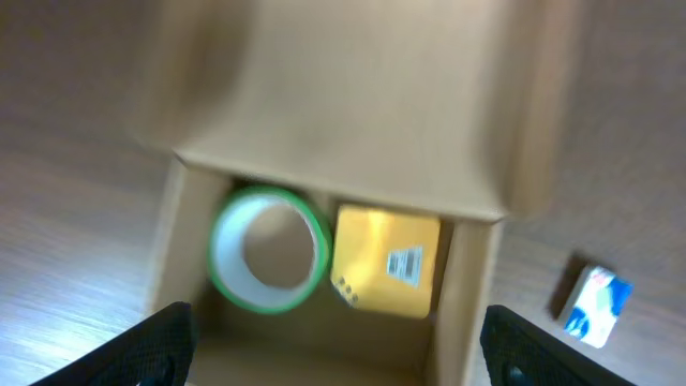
closest to lens, the spot at column 682, row 229 or the spot at column 93, row 247 = The spot at column 682, row 229
Euclidean distance the spot at column 218, row 265 to the spot at column 302, row 227 = 76 millimetres
Distance (the spot at column 27, row 213, the spot at column 682, row 229) = 571 millimetres
depth at the spot at column 555, row 205 = 275 millimetres
farther from lens, the spot at column 218, row 265 or the spot at column 27, row 213 = The spot at column 27, row 213
the spot at column 302, row 227 or the spot at column 184, row 224 farther away = The spot at column 302, row 227
